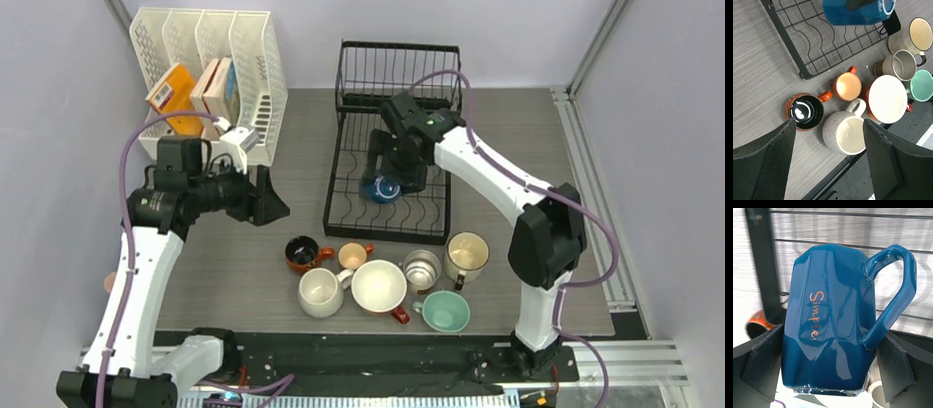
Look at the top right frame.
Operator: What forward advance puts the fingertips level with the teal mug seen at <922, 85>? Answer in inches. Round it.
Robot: 10
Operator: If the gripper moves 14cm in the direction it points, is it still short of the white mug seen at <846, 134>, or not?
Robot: no
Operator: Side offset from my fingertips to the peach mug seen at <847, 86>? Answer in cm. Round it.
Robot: 3 right
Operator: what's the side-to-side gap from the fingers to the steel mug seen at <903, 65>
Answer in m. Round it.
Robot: 0.19 right
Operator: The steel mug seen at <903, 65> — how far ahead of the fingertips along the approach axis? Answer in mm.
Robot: 274
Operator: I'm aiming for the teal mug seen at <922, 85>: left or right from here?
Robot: right
